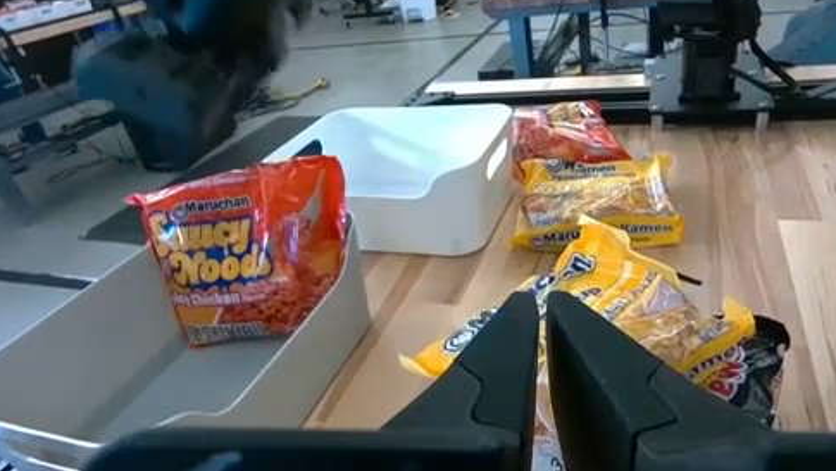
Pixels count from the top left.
Width-wise, the red-orange packet at (245, 245) comes in at 0.128 m.
Of the yellow packet at (630, 295) and the tub, the camera is farther from the tub.
From the tub at (97, 371) to the red-orange packet at (245, 245) it is 0.113 m.
